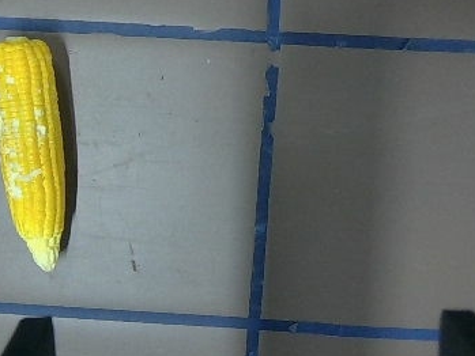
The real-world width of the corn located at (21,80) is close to 4.6 cm.
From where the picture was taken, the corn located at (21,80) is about 46.0 cm away.
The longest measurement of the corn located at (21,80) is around 18.0 cm.
